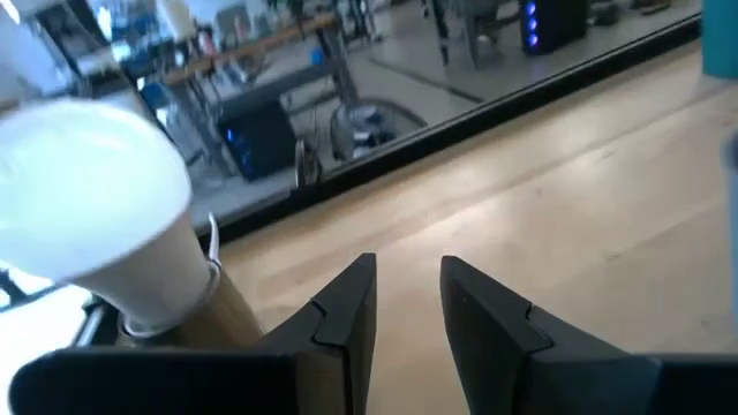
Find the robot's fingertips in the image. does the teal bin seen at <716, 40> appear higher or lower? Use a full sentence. The teal bin seen at <716, 40> is higher in the image.
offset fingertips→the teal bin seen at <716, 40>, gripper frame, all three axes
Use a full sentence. Using the gripper's own axes, the move from the fingertips to the teal bin seen at <716, 40> is 25.4 cm right, 8.1 cm up and 21.5 cm forward.
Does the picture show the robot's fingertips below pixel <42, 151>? Yes.
